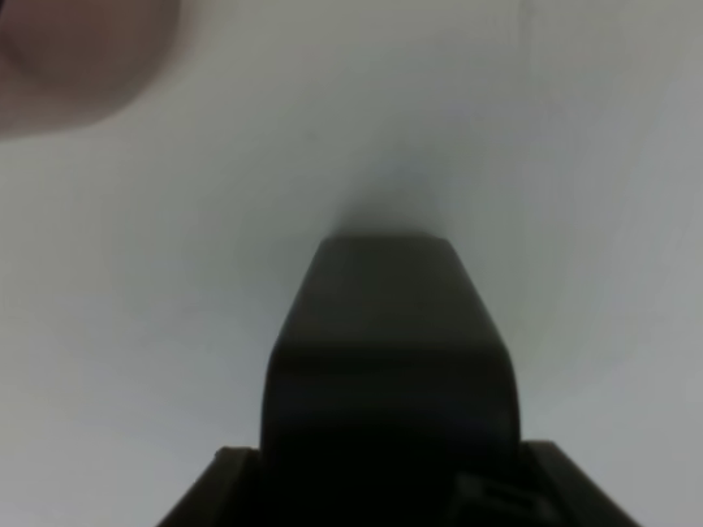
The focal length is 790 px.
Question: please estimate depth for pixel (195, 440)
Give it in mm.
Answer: 212 millimeters

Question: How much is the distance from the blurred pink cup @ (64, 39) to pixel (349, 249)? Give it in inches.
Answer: 3.3 inches

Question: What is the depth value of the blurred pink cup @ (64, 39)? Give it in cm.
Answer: 19.3 centimeters

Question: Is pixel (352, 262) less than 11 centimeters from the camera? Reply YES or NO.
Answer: NO

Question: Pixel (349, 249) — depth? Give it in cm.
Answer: 18.3 centimeters

